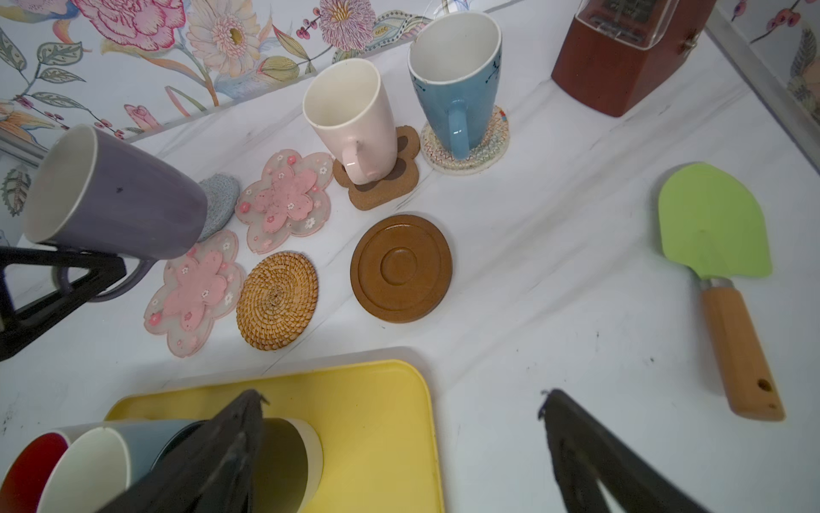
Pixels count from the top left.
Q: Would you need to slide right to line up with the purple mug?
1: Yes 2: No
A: 2
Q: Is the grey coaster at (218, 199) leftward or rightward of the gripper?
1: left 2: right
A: 1
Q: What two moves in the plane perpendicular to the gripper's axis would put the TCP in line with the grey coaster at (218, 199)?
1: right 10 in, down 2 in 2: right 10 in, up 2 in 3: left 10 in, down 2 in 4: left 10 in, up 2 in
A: 3
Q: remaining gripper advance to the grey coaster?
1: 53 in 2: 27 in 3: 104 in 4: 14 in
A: 4
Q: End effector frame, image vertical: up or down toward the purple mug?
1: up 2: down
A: 1
